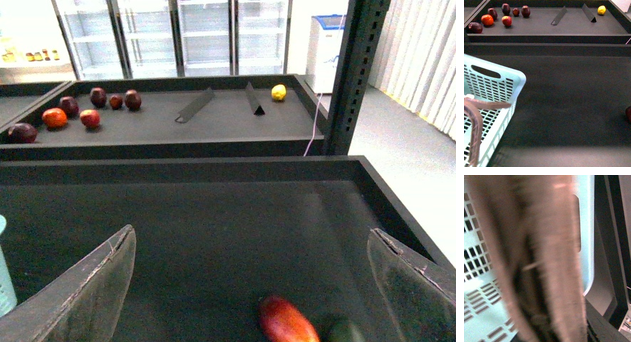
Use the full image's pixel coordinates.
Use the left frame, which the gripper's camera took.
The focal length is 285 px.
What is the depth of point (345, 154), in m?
0.834
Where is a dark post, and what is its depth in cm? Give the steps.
Position in the image: (356, 71)
Edge pixels: (337, 72), (368, 79)
Apparent size = √((368 − 337)² + (79 − 72)²) = 32 px
Actual size ≈ 7.5 cm
Depth = focal length × actual size / apparent size = 285 × 7.5 / 32 = 66.8 cm
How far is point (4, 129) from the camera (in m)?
1.001
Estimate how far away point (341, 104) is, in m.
0.758
